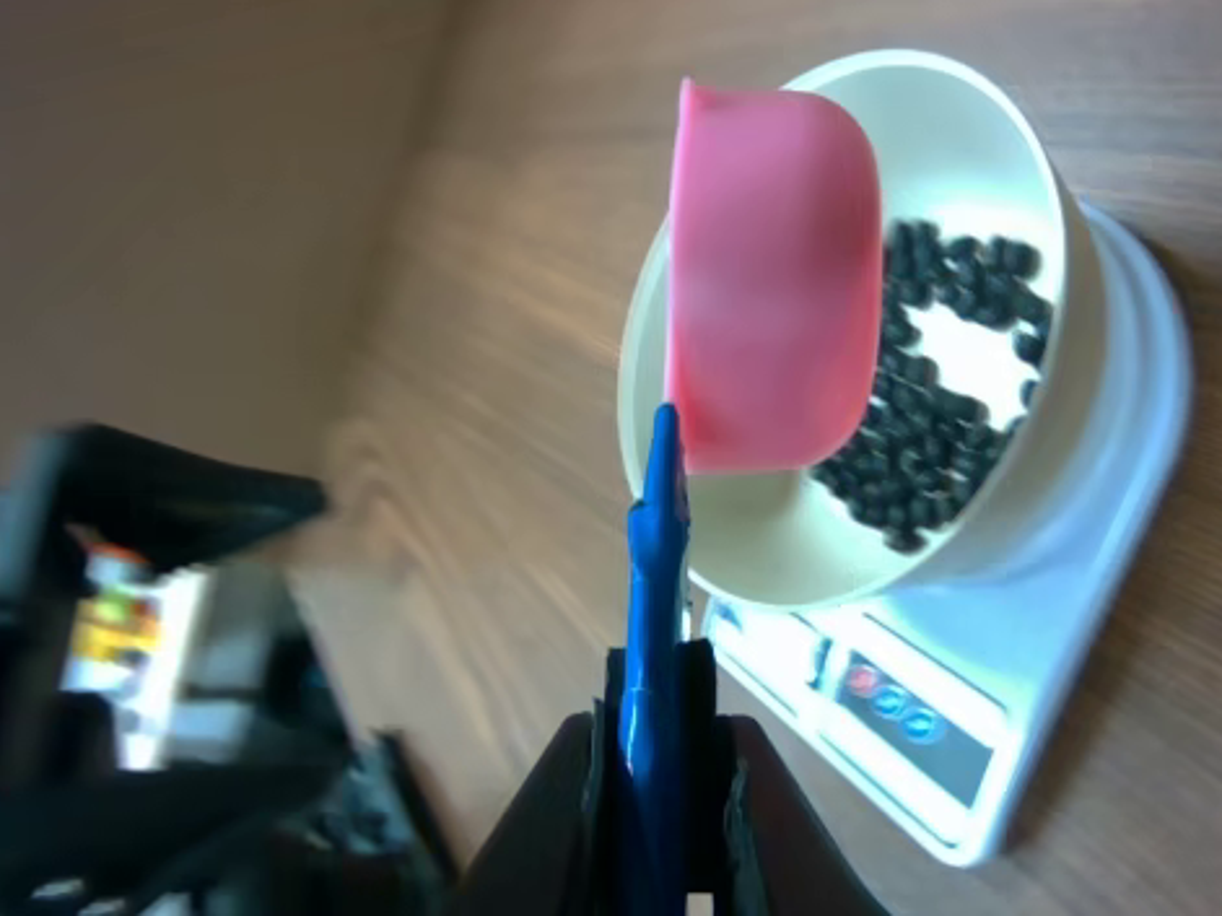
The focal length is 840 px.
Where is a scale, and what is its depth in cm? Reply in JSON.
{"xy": [919, 678], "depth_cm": 29.1}
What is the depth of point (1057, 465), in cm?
23.1
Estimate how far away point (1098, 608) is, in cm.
25.6
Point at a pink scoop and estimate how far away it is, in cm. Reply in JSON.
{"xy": [774, 198], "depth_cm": 13.3}
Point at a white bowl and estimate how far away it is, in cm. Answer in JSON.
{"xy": [782, 554], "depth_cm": 29.1}
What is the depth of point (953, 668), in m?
0.280
